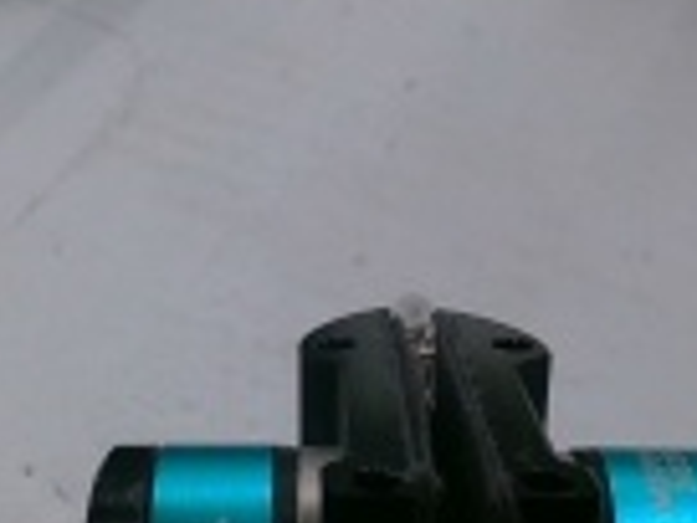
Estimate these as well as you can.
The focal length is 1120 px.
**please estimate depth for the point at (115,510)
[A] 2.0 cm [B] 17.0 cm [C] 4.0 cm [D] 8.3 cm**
[D]

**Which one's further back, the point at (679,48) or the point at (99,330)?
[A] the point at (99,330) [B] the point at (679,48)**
[B]

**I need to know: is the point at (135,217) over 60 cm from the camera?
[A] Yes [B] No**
[B]

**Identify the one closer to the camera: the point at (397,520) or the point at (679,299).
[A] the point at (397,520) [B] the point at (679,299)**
[A]

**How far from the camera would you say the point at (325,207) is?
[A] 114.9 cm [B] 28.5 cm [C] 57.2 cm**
[B]

